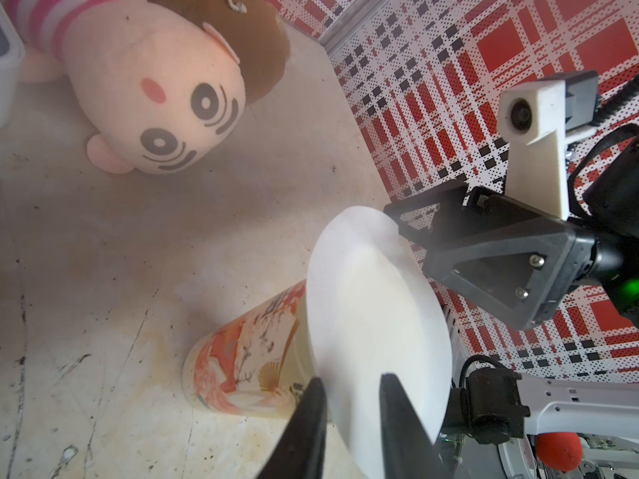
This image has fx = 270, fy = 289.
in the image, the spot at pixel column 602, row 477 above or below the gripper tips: below
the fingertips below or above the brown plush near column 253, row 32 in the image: below
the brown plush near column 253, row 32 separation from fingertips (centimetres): 32.1
